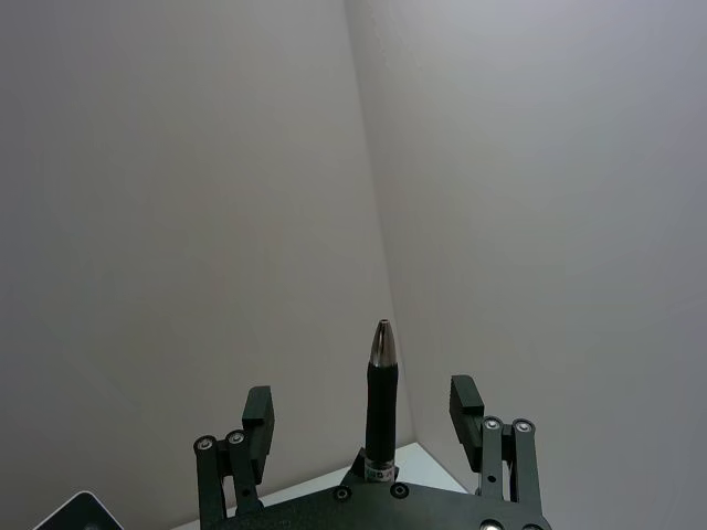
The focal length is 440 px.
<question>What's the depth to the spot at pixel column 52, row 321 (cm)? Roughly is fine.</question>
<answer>65 cm.</answer>
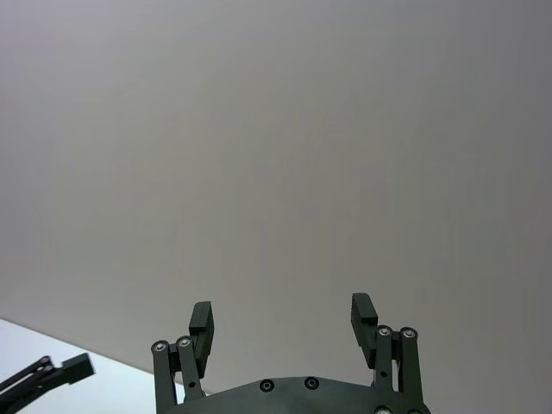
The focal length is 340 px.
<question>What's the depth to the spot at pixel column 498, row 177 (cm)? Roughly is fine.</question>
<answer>25 cm.</answer>
